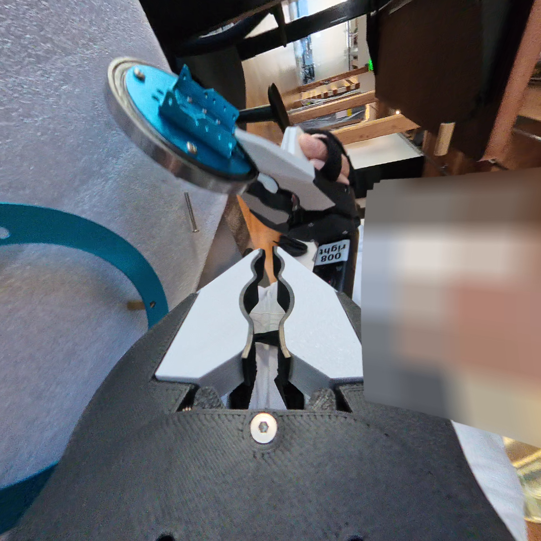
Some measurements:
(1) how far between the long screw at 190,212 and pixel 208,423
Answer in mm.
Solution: 193mm
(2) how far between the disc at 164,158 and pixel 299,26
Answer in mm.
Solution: 1526mm
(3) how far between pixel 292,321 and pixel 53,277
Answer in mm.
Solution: 113mm
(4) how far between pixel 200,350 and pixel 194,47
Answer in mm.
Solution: 903mm
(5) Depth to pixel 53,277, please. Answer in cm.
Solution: 11cm
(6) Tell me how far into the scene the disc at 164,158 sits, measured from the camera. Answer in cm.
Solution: 11cm
